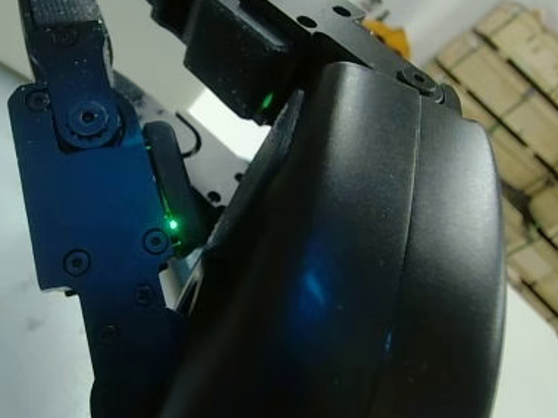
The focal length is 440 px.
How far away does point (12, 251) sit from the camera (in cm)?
17.1

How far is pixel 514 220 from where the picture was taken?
124.89 inches

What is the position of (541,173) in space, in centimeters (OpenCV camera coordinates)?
(155.4, -22.9, 301.8)

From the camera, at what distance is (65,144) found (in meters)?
0.07

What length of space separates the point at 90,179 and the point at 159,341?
0.03 m

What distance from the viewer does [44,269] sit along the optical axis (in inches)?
2.65

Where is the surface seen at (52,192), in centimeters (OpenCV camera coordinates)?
(-3.7, -0.2, 6.7)

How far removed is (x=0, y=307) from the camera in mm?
155

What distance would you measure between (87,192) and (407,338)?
51 millimetres

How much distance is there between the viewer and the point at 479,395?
0.06 meters

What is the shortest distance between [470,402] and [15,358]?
0.15 metres

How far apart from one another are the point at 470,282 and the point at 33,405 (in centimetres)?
14.9

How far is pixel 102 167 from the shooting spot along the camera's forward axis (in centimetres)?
6.9

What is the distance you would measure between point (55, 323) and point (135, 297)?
0.406 ft

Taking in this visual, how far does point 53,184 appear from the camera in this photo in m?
0.07

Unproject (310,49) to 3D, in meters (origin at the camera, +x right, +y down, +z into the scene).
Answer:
(0.006, -0.032, 0.089)

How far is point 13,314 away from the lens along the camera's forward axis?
0.518ft
